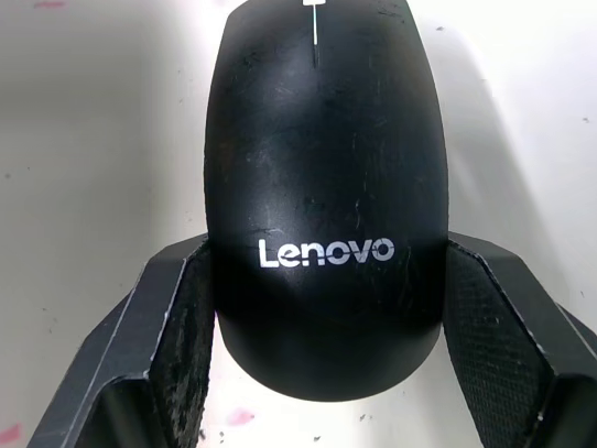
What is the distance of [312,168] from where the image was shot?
0.083 m

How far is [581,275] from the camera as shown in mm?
155

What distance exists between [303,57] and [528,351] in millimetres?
68

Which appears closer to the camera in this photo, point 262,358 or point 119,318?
point 119,318

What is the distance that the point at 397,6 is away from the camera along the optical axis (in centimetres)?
10.6

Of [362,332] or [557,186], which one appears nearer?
[362,332]

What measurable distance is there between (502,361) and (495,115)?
0.139 metres

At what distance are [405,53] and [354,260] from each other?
0.051 m

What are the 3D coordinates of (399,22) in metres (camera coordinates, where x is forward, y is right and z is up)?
(0.103, 0.024, 0.048)

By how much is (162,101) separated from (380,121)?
0.409ft

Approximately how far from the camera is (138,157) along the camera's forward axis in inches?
6.79

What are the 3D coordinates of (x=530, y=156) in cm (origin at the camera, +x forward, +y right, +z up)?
(17.2, 9.1, 2.7)

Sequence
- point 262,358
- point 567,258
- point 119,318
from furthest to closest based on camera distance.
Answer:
point 567,258 > point 262,358 > point 119,318

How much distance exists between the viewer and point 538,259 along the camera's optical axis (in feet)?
0.517

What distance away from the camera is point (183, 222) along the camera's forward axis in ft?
0.535

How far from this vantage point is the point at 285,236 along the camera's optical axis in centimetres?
8.1

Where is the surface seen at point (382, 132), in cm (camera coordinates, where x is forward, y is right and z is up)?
(8.7, 1.7, 1.8)

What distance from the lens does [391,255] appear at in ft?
0.269

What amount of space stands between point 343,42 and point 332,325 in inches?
2.35

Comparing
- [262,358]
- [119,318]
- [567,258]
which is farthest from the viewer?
[567,258]

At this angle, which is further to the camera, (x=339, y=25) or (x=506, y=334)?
(x=339, y=25)

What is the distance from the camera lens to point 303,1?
0.324ft

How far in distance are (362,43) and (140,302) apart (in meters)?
0.071
